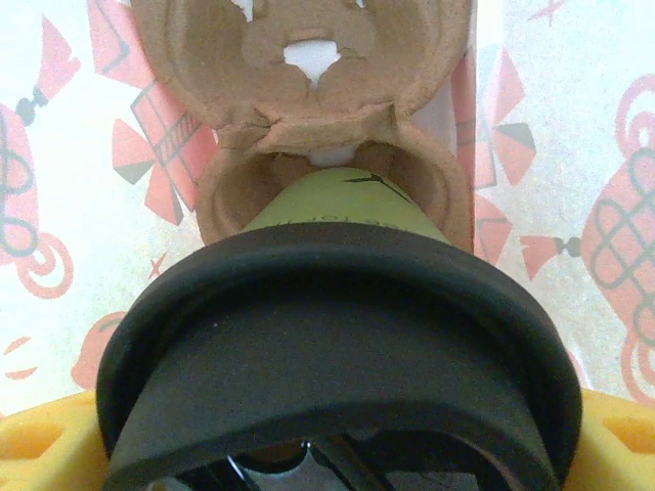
> If you measured from the camera, would the point at (x=301, y=159) or the takeout coffee at (x=338, y=338) be closer?
takeout coffee at (x=338, y=338)
> What depth would a depth sensor at the camera report for the point at (x=348, y=227)? I need it in millimetres.
62
> Estimate, in the real 3D scene, the distance from the point at (x=348, y=227) to the point at (x=301, y=159). I need it in millimetres.
111
> What's the range from the camera to the brown pulp cup carrier at (x=307, y=61)? I need it in millimetres.
168
> Please tell me the depth of the point at (x=551, y=398) as seen from the camera. I need it in millimetres.
67
> Camera-to-point at (x=253, y=183) range? I need it in millimetres.
173
